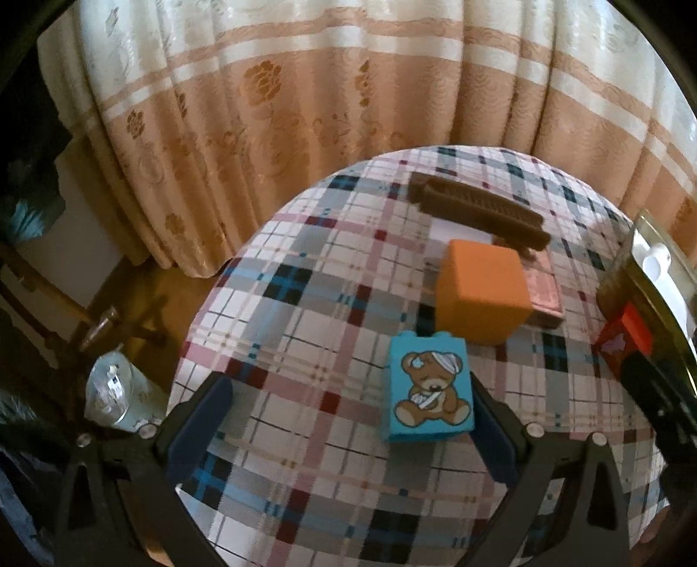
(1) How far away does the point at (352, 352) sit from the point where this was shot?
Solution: approx. 4.9 inches
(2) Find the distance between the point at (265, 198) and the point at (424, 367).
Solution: approx. 20.2 inches
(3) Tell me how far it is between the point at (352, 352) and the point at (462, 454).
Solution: approx. 2.8 inches
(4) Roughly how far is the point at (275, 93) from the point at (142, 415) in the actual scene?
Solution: approx. 30.9 inches
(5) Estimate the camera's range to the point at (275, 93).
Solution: approx. 14.1 inches
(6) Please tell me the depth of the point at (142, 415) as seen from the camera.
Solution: approx. 19.5 inches
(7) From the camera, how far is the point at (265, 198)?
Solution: approx. 20.1 inches
